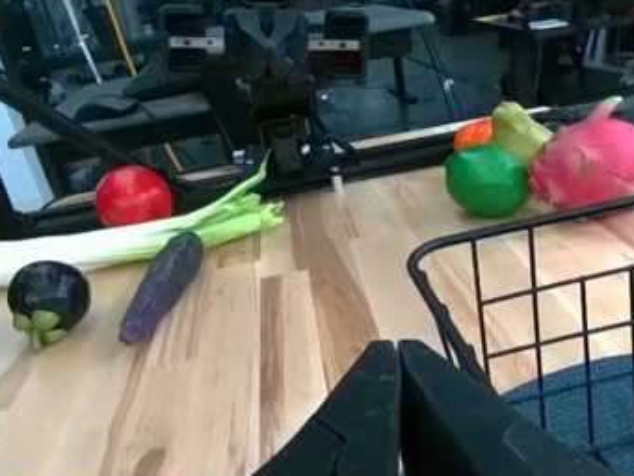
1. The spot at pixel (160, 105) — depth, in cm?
112.5 cm
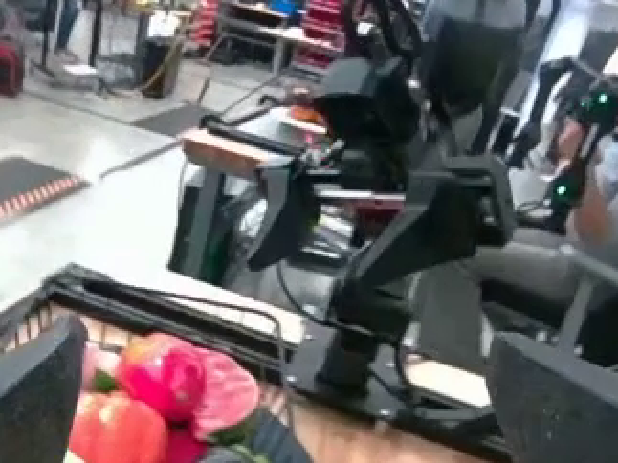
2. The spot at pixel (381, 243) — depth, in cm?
41.9 cm
